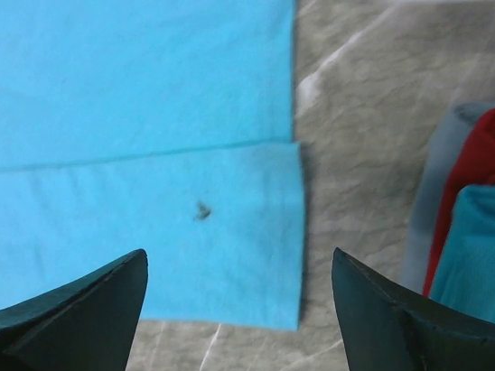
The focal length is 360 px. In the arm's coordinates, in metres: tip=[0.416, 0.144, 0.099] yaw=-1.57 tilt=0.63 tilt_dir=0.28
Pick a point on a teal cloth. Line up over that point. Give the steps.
Teal cloth: at (482, 279)
Where the gripper would land: (268, 208)
Gap right in the picture ≈ 0.091 m
Gap up in the picture ≈ 0.002 m
Picture right, in the arm's axes = (cos(yaw), sin(yaw)) = (cos(-1.57), sin(-1.57)) = (0.001, -1.000)
Picture up, in the arm's axes = (-sin(yaw), cos(yaw)) = (1.000, 0.001)
Move = gap right * picture right + gap up * picture up = 0.091 * (0.001, -1.000) + 0.002 * (1.000, 0.001) = (0.002, -0.091) m
Target = tip + move = (0.416, 0.144) + (0.002, -0.091) = (0.418, 0.053) m
Length of the move = sqrt(0.002^2 + (-0.091)^2) = 0.091 m
Lined up before moving (within 0.02 m)? 0.091 >= 0.02, so no
